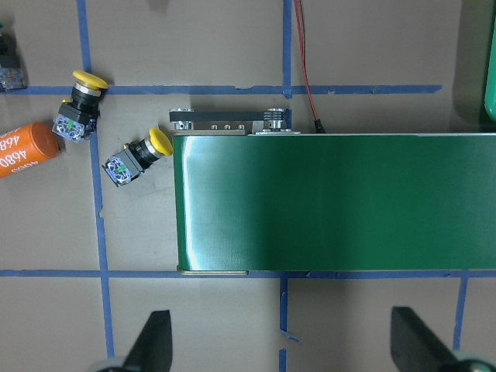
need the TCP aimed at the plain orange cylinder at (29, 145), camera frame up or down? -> Up, in its own frame.
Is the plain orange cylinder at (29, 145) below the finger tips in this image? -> No.
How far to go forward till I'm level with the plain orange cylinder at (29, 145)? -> The plain orange cylinder at (29, 145): 0.254 m.
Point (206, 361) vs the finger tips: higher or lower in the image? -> In the image, point (206, 361) appears lower than the finger tips.
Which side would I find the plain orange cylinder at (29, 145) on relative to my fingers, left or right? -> From what I can see, left.
